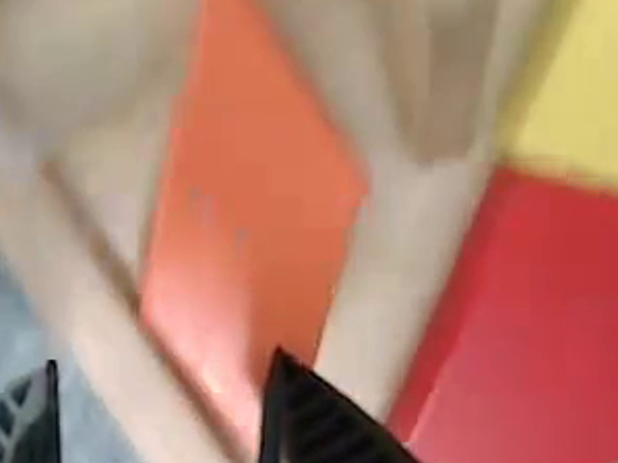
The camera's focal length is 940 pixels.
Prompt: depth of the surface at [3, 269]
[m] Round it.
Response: 0.12

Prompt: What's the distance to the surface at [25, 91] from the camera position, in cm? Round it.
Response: 11

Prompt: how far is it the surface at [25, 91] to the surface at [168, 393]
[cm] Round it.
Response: 5

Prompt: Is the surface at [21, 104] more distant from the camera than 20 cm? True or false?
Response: false

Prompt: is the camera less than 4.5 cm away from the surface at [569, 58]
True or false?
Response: false

